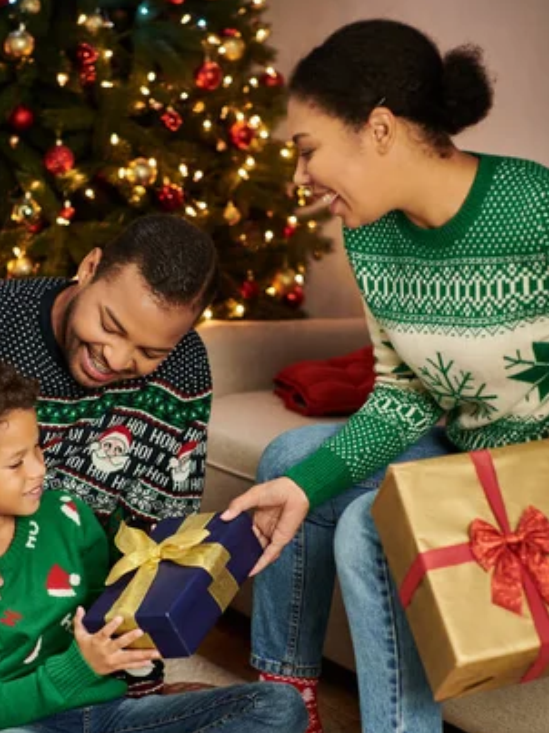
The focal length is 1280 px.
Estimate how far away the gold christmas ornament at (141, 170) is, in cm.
387.1
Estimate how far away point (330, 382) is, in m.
3.113
